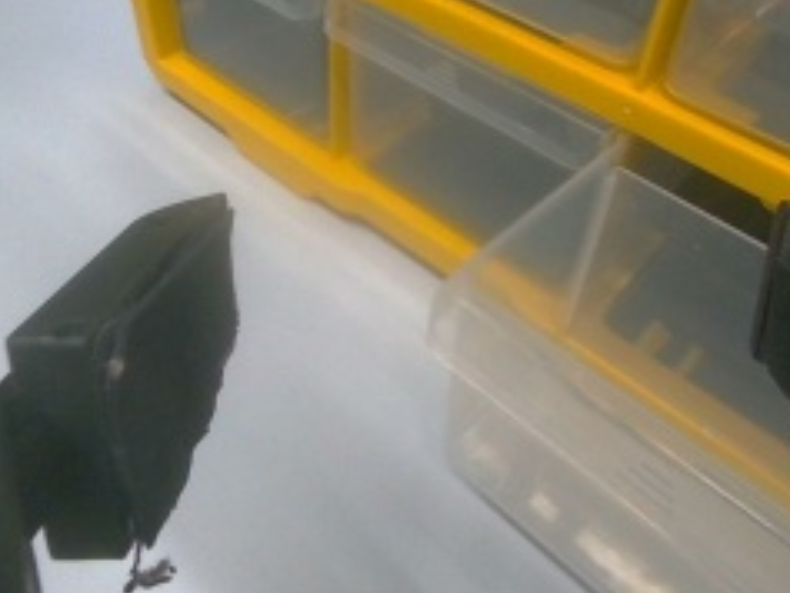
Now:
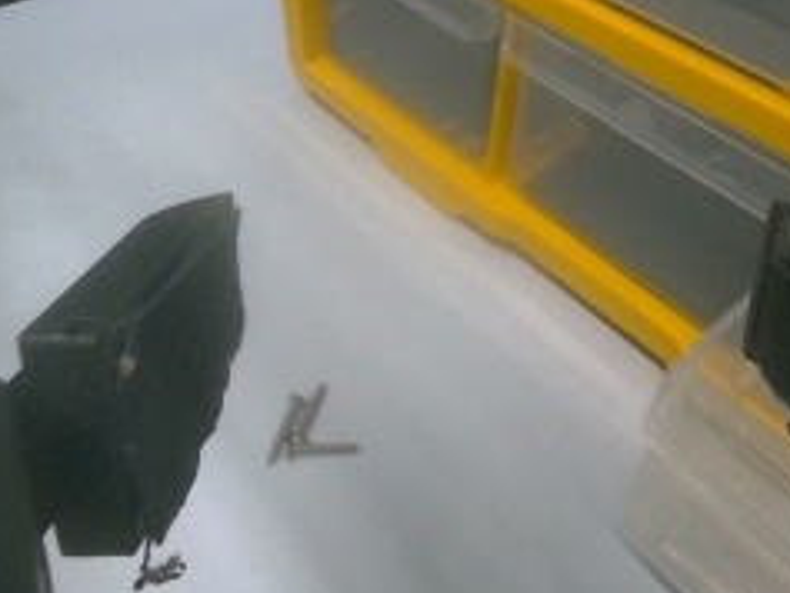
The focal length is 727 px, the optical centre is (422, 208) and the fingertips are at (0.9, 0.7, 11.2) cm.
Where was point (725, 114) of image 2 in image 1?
[517, 69]
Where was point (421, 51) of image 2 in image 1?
[263, 38]
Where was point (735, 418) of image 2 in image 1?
[521, 325]
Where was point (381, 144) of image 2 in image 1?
[237, 134]
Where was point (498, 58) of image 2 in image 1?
[325, 35]
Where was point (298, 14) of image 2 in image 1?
[147, 12]
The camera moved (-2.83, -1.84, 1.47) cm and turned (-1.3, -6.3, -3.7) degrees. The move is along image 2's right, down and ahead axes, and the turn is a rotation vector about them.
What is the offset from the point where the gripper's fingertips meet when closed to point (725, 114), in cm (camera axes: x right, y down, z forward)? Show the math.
Match in image 1: (517, 69)
Lens distortion: small
With the camera's turn undone = (517, 69) rotated by (1.3, 6.3, 3.7) degrees = (610, 58)
Shift in x = 610 - 725 = -115 px
Pixels from centre = 610 - 422 = 188 px
Depth = (focal length * move right - pixels from centre * move ahead) / shift = (727 * (-2.83) - 188 * 1.47) / (-115) = (-2057.41 - 276.36) / (-115) = -2333.77 / (-115) = 20.3 cm
Right of the camera = (x - centre x) * depth / focal length = (725 - 422) * 20.3 / 727 = 8.5 cm
Down from the camera = (y - centre y) * depth / focal length = (114 - 208) * 20.3 / 727 = -2.6 cm
Offset = (right, down, depth) - fingertips = (8.5, -2.6, 20.3) - (0.9, 0.7, 11.2) = (7.6, -3.3, 9.1) cm
Between the fingers? no
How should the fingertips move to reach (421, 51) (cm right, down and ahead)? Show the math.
Match in image 1: (263, 38)
Lens distortion: small
With the camera's turn undone = (263, 38) rotated by (1.3, 6.3, 3.7) degrees = (356, 16)
Shift in x = 356 - 421 = -65 px
Pixels from centre = 356 - 422 = -66 px
Depth = (focal length * move right - pixels from centre * move ahead) / shift = (727 * (-2.83) - (-66) * 1.47) / (-65) = (-2057.41 - (-97.02)) / (-65) = -1960.39 / (-65) = 30.2 cm
Right of the camera = (x - centre x) * depth / focal length = (421 - 422) * 30.2 / 727 = 0.0 cm
Down from the camera = (y - centre y) * depth / focal length = (51 - 208) * 30.2 / 727 = -6.5 cm
Offset = (right, down, depth) - fingertips = (0.0, -6.5, 30.2) - (0.9, 0.7, 11.2) = (-0.9, -7.2, 19.0) cm
Between the fingers? no
